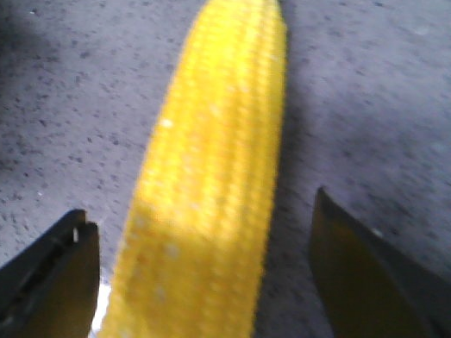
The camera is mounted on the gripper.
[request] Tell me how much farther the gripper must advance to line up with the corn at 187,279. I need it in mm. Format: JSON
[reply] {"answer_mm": 8}
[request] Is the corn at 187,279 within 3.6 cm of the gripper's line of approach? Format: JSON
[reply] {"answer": true}
